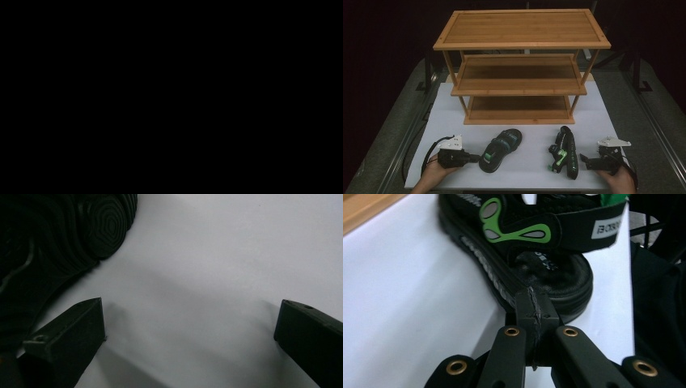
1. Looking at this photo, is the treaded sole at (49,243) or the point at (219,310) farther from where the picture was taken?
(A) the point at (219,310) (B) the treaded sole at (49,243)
A
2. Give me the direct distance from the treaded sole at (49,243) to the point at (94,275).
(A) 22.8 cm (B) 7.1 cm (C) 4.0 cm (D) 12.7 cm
C
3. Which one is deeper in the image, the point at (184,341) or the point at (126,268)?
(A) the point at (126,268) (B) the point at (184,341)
A
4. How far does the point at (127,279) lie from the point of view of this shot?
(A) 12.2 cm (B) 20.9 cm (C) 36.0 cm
A
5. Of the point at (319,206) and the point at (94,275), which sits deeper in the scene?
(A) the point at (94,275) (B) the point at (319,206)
B
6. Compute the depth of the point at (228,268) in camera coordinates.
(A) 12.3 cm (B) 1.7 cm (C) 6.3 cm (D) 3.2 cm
A
